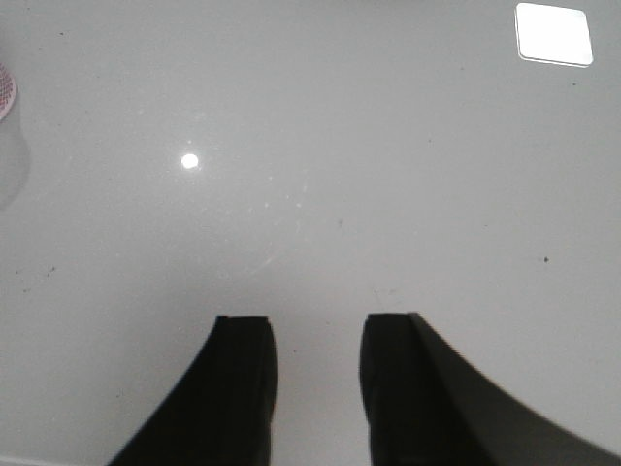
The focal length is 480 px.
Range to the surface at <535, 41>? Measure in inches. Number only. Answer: 17.3
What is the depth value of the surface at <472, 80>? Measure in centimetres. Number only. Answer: 41.6
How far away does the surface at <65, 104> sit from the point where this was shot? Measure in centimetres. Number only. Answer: 38.5
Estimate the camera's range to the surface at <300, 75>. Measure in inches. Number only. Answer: 16.1
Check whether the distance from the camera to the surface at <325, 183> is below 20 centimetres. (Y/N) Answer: N
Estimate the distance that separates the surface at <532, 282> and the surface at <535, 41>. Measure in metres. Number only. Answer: 0.235
